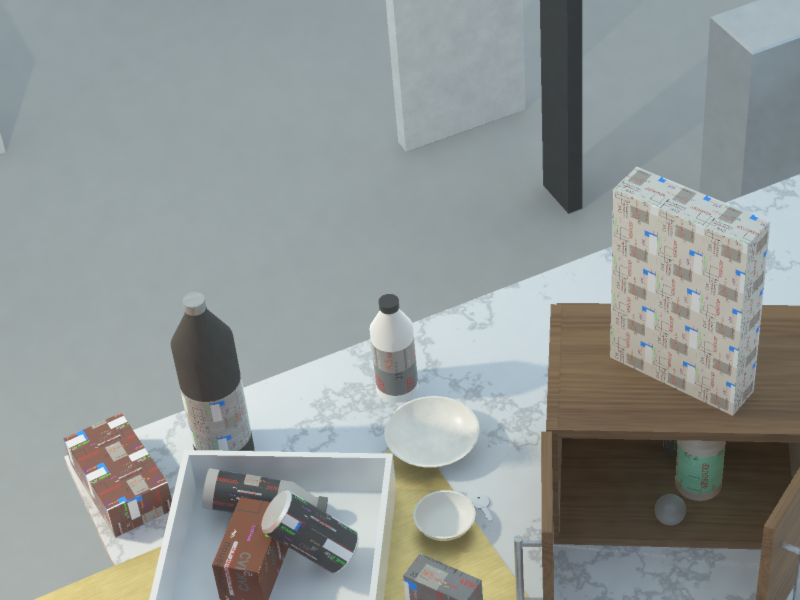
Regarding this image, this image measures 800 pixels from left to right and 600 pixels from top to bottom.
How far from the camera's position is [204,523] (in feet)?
8.178

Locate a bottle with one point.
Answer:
(393,352)

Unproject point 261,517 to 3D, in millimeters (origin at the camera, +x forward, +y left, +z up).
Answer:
(2393, 189, -297)

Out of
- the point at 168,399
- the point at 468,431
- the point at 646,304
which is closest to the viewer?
the point at 646,304

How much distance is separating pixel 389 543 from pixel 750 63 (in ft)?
3.649

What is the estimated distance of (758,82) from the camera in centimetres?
302.5

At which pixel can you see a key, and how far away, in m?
[482, 505], 2.482 m

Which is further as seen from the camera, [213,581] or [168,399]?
[168,399]

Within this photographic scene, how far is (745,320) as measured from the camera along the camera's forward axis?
7.078 ft

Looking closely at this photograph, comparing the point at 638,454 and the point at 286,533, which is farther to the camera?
the point at 638,454

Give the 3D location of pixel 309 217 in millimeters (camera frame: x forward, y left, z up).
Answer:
(4392, 227, 207)

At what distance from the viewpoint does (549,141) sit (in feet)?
14.027

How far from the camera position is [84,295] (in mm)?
4237

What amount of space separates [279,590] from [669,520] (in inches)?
21.34

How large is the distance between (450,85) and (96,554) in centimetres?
156.1

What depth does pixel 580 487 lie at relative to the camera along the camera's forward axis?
247.8 centimetres

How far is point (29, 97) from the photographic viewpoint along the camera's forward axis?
15.912 ft

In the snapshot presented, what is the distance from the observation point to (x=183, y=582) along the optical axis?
2418mm

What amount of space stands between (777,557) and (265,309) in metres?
2.141
